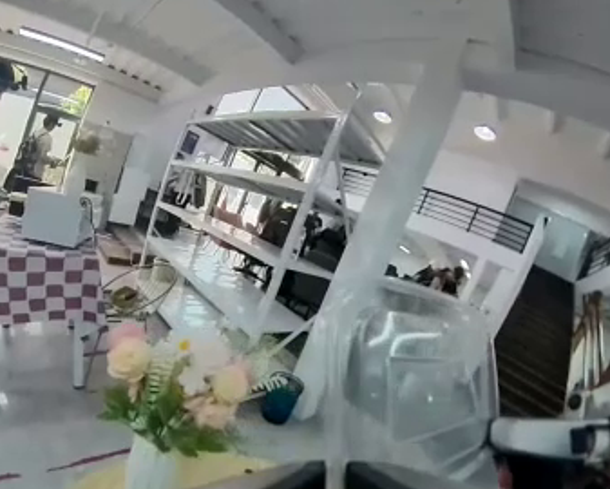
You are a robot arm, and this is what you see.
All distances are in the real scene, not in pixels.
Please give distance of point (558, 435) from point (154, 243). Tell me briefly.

The Euclidean distance from point (558, 435) to point (154, 243) measures 2959 mm.

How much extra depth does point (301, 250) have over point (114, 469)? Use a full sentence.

Subtracting the depth of point (114, 469) from that of point (301, 250) gives 1852 mm.

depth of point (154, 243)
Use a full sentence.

The estimated depth of point (154, 243) from the camera is 2568 mm.

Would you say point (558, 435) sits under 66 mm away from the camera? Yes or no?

no

